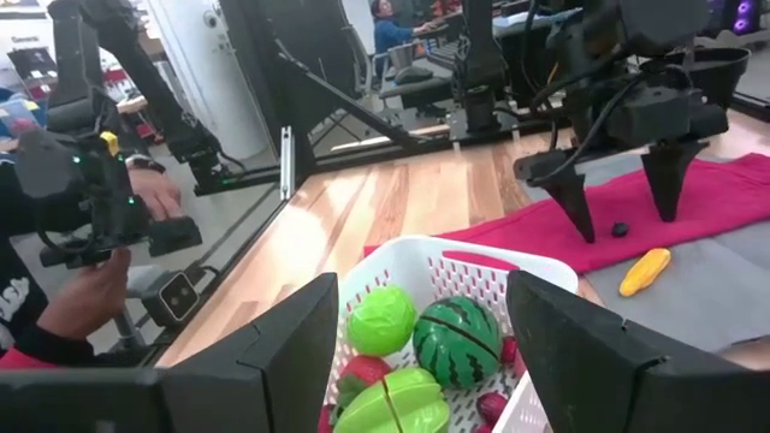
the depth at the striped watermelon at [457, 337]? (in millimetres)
Approximately 254 millimetres.
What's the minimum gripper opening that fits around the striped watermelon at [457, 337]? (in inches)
Around 2.4 inches across.
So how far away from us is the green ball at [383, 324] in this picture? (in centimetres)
It's 26.4 centimetres away.
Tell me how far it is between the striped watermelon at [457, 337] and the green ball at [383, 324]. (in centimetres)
About 5.0 centimetres apart.
